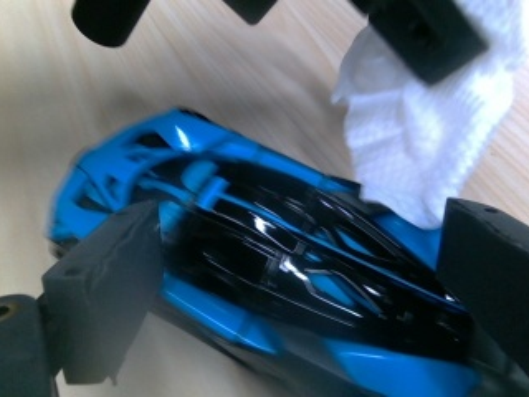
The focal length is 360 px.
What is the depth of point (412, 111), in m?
0.120
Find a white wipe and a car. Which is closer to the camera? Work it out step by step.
White wipe: pixel (420, 128), depth ≈ 11.8 cm
Car: pixel (300, 285), depth ≈ 9.3 cm
Comparison: 9.3 < 11.8
Closer to the camera: car
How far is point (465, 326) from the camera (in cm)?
8.6
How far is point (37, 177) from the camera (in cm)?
15.0
